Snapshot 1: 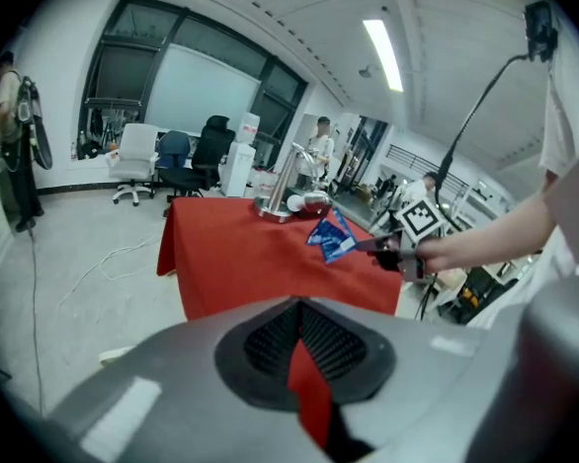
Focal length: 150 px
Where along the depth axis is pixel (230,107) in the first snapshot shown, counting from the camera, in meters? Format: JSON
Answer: {"answer_m": 1.96}
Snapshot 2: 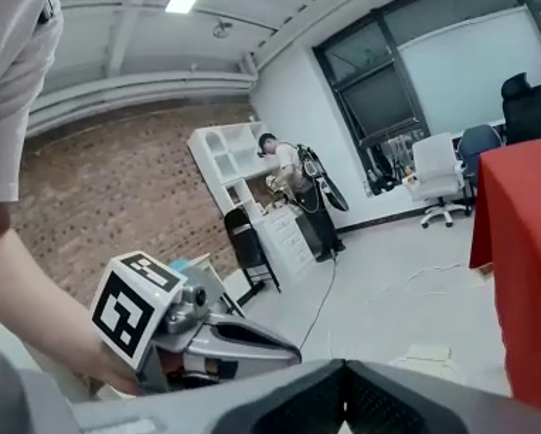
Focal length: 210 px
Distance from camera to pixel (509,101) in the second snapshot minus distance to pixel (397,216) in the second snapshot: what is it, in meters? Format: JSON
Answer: {"answer_m": -1.43}
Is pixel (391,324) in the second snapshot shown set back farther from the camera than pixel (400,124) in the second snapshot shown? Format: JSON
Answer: {"answer": false}
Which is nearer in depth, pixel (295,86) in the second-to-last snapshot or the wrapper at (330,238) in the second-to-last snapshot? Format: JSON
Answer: {"answer": "wrapper at (330,238) in the second-to-last snapshot"}
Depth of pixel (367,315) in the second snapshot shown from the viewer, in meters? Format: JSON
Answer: {"answer_m": 1.11}
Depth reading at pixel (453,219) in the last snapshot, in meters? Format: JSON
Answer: {"answer_m": 1.58}
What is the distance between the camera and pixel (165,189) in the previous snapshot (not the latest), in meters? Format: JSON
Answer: {"answer_m": 1.73}
